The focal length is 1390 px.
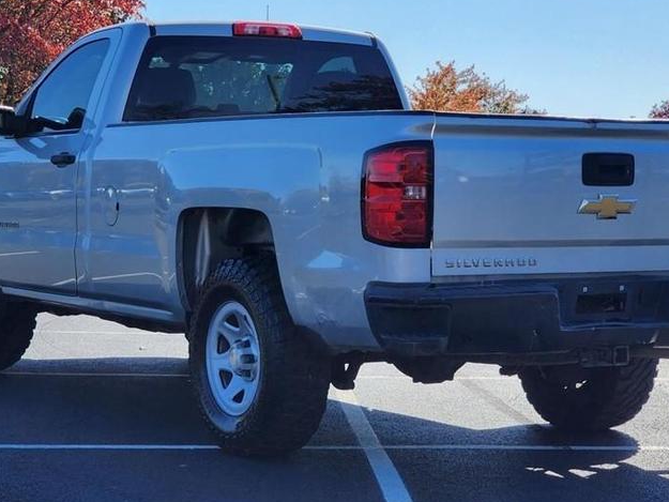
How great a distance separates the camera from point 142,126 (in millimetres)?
7402

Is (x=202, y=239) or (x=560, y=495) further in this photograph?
(x=202, y=239)

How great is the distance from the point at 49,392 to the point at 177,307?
1.73m

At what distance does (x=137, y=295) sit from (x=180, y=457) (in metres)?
1.16

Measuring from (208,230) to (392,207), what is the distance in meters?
1.63

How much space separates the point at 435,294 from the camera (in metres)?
5.68

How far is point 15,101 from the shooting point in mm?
28128

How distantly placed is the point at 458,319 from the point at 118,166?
257 cm

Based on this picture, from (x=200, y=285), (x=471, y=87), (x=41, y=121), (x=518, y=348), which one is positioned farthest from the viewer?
(x=471, y=87)

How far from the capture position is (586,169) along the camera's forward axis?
6.06m

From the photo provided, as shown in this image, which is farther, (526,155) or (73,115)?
(73,115)

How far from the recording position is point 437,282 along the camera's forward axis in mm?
5771

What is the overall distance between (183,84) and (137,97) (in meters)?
0.29

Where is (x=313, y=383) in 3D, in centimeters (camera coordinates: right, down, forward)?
(-10, 62, 642)

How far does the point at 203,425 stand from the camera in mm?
7469

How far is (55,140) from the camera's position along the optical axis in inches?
325

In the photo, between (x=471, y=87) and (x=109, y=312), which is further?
(x=471, y=87)

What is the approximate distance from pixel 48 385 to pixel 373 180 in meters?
3.92

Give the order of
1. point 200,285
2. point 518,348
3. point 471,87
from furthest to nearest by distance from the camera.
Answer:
1. point 471,87
2. point 200,285
3. point 518,348

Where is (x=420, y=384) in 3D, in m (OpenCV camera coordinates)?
(0.57, 0.90, 9.27)

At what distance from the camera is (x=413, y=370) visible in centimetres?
632

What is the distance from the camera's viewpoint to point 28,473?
20.7ft

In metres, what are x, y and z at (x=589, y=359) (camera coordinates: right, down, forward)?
(1.14, 0.48, 6.18)
